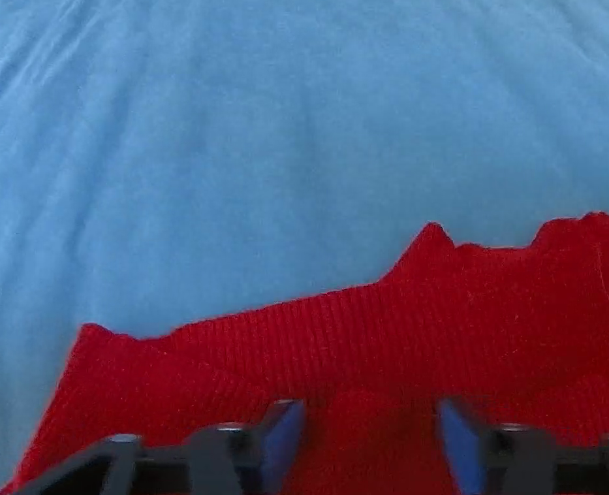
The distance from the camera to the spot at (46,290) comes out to 0.201 meters.
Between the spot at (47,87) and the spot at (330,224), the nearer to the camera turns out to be the spot at (330,224).
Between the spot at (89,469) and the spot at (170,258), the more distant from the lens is the spot at (170,258).
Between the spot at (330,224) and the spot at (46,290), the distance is 0.133 meters.
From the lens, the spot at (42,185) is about 0.247 meters away.
